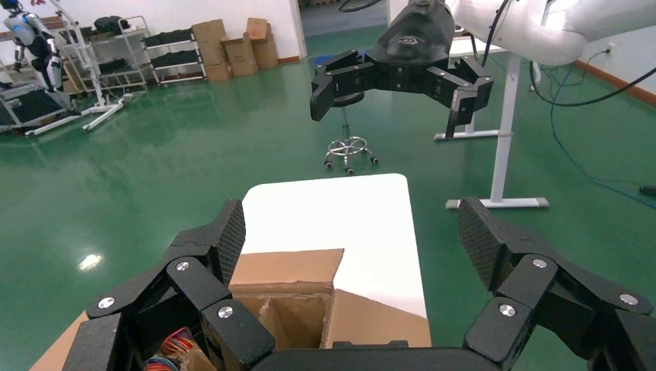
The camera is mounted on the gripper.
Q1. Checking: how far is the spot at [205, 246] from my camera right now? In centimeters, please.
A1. 11.9 centimeters

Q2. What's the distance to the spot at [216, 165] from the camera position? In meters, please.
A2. 2.859 meters

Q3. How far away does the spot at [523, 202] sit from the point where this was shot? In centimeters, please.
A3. 178.6 centimeters

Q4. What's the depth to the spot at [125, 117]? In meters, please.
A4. 4.070 meters

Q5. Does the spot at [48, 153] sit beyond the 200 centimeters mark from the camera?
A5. Yes

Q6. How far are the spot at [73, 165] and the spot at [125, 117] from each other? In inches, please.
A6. 43.5 inches

